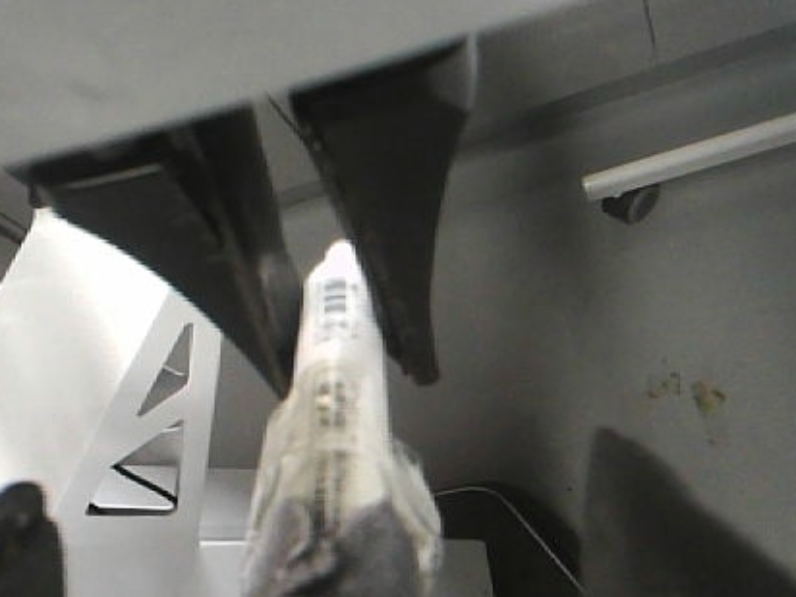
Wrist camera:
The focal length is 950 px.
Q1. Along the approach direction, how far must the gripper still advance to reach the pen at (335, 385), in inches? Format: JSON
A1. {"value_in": 1.3}

